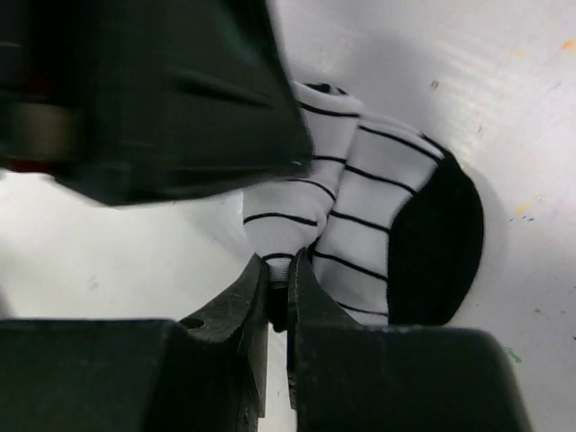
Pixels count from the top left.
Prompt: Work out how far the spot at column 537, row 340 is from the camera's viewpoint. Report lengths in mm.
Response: 121mm

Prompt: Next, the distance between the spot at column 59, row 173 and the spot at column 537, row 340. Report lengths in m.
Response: 0.151m

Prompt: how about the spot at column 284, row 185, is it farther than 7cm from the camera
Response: Yes

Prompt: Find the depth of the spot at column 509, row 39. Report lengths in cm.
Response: 13.0cm

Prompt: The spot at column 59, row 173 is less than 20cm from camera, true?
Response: Yes

